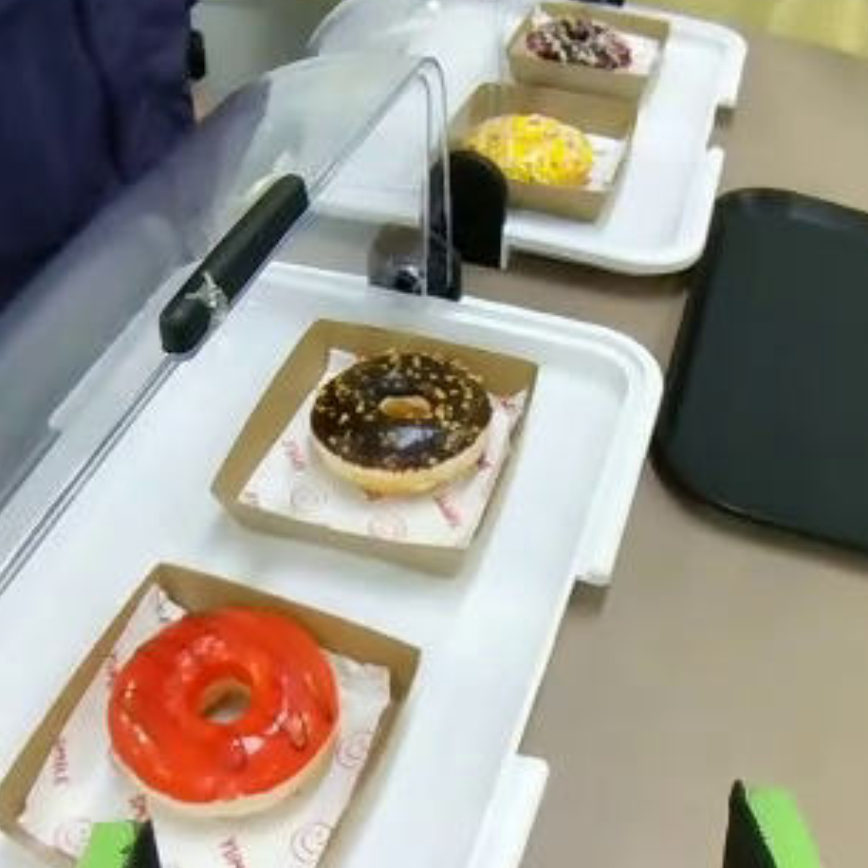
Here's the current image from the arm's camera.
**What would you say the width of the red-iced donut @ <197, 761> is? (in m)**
0.094 metres

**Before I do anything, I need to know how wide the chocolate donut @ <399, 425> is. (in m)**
0.092 metres

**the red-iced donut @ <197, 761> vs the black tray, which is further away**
The black tray

